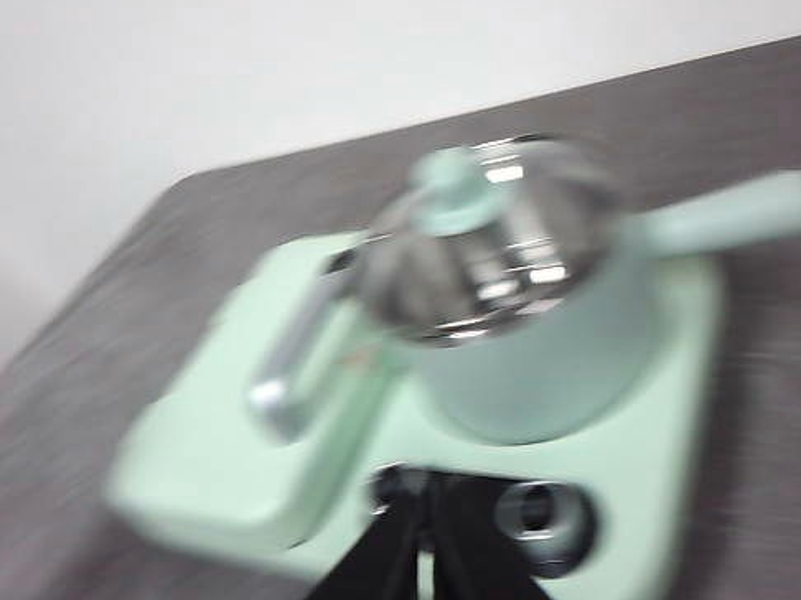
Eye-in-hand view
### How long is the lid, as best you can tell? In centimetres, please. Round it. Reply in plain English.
Around 15 centimeters, longest side.

